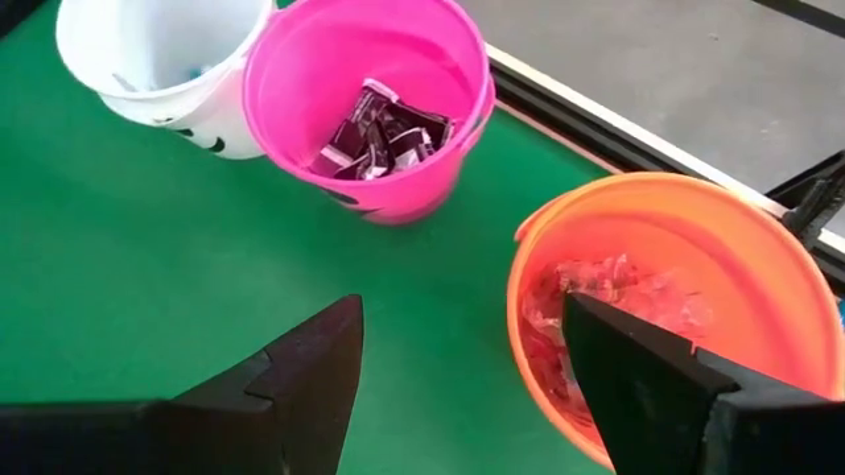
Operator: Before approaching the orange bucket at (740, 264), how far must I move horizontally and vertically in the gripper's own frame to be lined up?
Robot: right 0.159 m, down 0.040 m
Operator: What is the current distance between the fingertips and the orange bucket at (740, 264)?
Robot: 0.203 m
